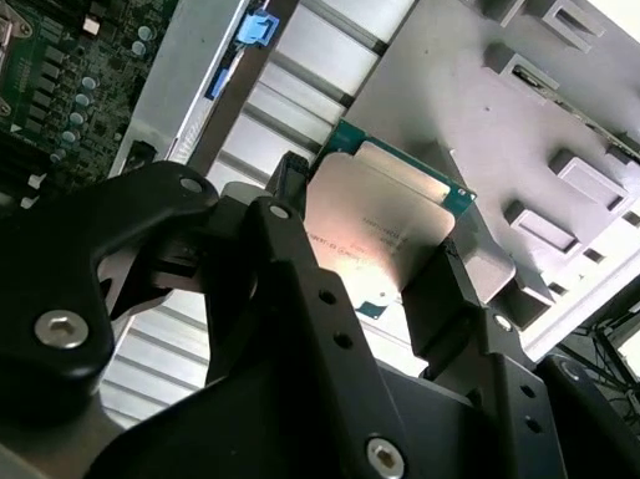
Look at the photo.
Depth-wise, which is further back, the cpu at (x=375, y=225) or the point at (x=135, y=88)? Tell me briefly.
The point at (x=135, y=88) sits farther back.
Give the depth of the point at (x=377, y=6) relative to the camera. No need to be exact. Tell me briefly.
Approximately 30 centimetres.
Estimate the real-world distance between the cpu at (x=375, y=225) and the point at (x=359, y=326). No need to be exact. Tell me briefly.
Roughly 6 centimetres.
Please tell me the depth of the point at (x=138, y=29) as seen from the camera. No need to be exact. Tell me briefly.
29 centimetres or so.
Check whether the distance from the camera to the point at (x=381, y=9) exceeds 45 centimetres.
no
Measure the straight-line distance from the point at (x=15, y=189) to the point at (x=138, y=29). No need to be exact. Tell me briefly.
Looks like 15 centimetres.
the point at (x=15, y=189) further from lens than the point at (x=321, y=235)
yes
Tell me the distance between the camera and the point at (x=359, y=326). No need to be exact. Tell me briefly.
Somewhere near 9 centimetres.
